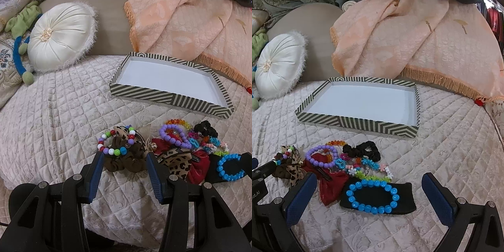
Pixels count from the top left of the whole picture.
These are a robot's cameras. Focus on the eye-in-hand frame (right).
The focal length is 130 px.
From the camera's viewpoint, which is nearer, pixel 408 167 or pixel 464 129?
pixel 408 167

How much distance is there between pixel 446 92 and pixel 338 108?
0.428 metres

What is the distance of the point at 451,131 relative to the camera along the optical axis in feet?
0.971

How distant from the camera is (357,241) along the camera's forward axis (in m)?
0.125

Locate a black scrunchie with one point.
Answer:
(364,151)

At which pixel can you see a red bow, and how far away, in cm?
(334, 187), 17.1 cm

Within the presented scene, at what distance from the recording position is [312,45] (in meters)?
0.494

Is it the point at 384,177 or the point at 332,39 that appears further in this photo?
the point at 332,39

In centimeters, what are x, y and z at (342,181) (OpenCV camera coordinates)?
(-5.5, 8.7, 17.8)

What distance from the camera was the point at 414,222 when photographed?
0.145m

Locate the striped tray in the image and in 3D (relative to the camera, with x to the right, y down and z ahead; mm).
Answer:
(358, 124), at (-46, -4, 295)

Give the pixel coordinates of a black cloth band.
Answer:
(405, 203)

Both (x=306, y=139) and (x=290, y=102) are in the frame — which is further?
(x=290, y=102)

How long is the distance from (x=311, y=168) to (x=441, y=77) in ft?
1.791

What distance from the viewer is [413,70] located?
18.06 inches

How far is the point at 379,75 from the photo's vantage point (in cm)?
49.7

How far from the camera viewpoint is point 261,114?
0.410 metres

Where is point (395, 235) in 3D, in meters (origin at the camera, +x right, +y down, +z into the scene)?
(0.031, 0.160, 0.132)

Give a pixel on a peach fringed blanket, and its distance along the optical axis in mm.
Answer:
(407, 45), 404 mm

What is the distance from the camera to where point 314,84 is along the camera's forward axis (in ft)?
1.851

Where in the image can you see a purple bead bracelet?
(322, 156)

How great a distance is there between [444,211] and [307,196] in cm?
10.6

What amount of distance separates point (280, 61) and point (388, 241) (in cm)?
74.8
